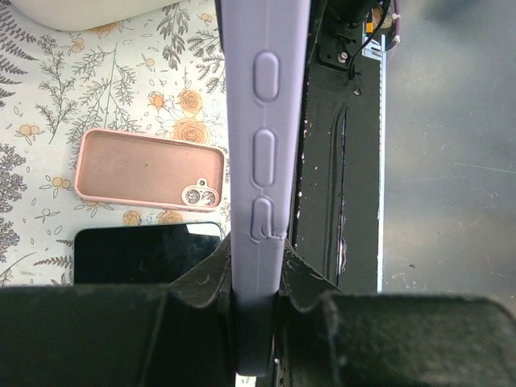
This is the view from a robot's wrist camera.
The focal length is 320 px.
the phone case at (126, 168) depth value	333 mm
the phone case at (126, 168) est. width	75 mm
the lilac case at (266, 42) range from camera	47 mm
